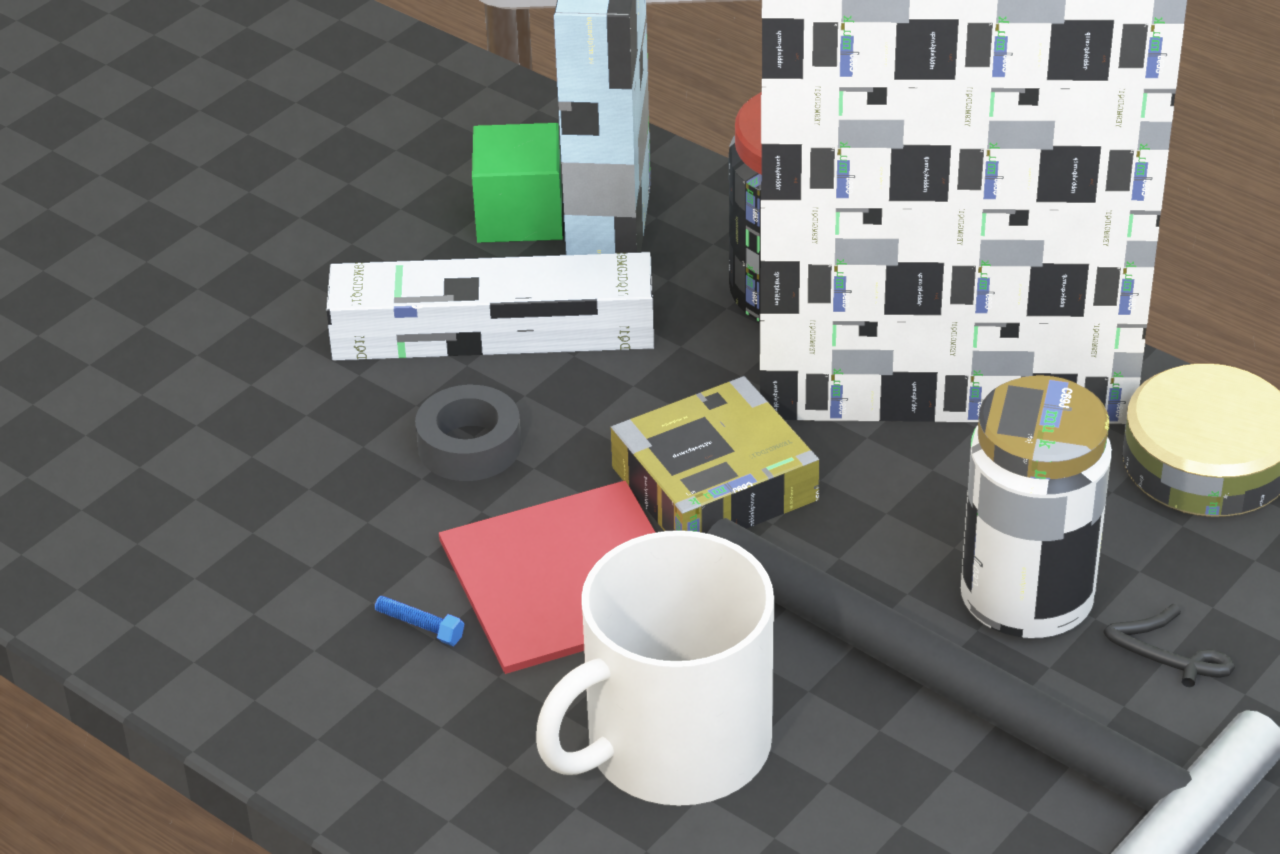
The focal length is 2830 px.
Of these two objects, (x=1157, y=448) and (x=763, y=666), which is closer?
(x=763, y=666)

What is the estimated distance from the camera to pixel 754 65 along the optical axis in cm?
321.5

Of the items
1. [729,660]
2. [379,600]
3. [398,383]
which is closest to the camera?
[729,660]

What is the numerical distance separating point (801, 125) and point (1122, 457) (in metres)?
0.252

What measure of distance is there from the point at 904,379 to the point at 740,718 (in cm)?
26.6

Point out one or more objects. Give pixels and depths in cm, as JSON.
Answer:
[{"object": "mug", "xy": [671, 705], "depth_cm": 123.5}]

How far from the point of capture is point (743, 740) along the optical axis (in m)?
1.266

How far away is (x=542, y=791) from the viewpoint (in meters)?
1.287

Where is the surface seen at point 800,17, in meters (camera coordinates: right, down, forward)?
(0.074, -0.189, 1.309)

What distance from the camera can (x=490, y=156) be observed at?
157.4cm

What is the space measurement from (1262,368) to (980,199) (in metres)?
1.496

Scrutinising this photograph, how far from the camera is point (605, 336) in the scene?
1.513 m

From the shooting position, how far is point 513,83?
171.1 cm

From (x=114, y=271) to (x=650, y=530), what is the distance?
1.224 ft

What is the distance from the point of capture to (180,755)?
4.294ft

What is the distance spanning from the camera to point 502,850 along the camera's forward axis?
49.66 inches

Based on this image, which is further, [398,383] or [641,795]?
[398,383]

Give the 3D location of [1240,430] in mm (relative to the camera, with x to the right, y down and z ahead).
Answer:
(299, 2, 1407)
